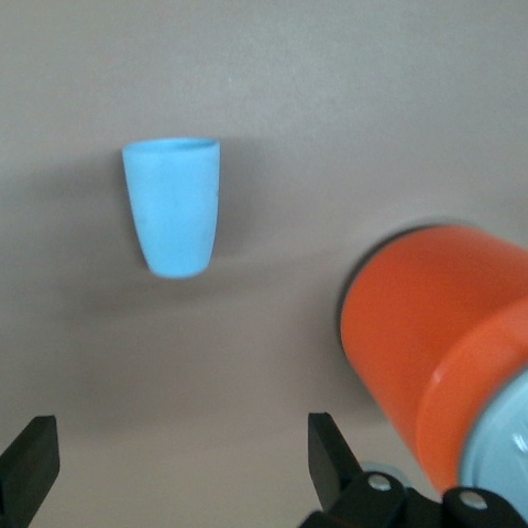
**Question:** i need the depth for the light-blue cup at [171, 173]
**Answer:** 31.5 cm

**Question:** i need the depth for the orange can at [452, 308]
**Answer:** 27.6 cm

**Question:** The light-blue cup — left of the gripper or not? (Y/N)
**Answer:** Y

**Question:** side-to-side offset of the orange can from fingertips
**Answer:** right by 16.9 cm

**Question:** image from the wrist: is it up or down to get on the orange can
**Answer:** up

